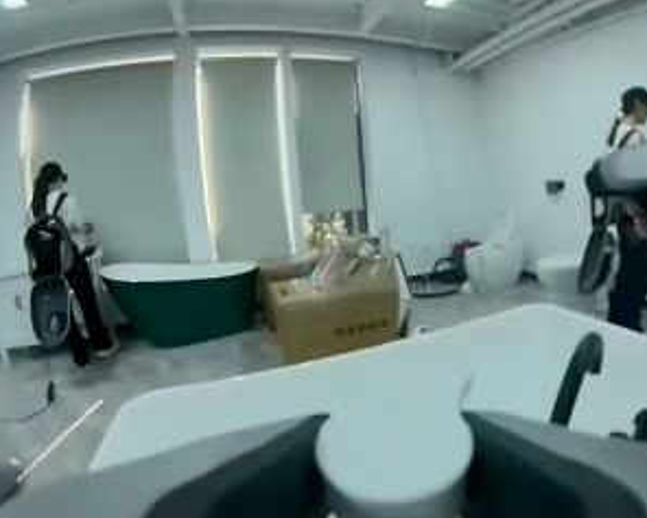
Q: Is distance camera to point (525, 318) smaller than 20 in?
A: no
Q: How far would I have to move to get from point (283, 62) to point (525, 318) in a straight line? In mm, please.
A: distance from point (283, 62) to point (525, 318) is roughly 3238 mm
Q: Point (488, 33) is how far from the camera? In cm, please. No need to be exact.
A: The camera is separated from point (488, 33) by 310 cm.
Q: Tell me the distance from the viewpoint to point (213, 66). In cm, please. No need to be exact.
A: The z-distance from the camera to point (213, 66) is 302 cm.
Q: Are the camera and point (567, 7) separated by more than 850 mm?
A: yes
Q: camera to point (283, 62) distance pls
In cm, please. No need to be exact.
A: In camera coordinates, point (283, 62) has a depth of 310 cm.
